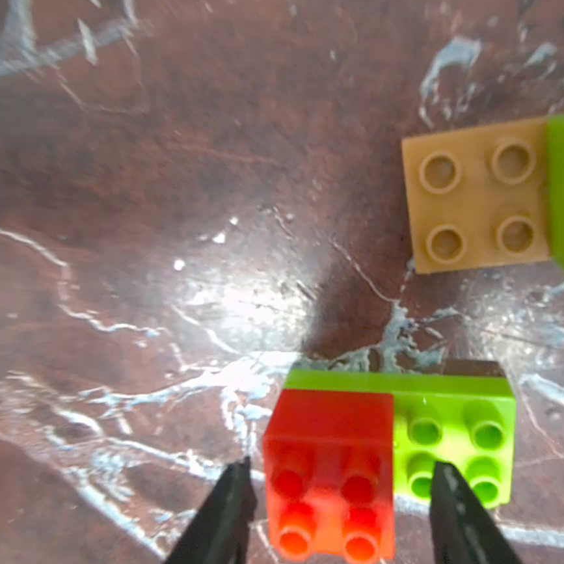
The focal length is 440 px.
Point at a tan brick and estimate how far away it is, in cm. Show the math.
Position in the image: (475, 196)
Edges: (472, 128), (487, 267)
Size in the image = √((487 − 472)² + (267 − 128)²) = 140 px
True size ≈ 3.1 cm
Distance from the camera = focal length × true size / size in the image = 440 × 3.1 / 140 = 9.7 cm
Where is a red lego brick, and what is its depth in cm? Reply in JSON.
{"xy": [328, 473], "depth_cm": 10.4}
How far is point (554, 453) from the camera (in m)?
0.129
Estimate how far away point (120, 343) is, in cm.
13.9
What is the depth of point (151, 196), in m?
0.126
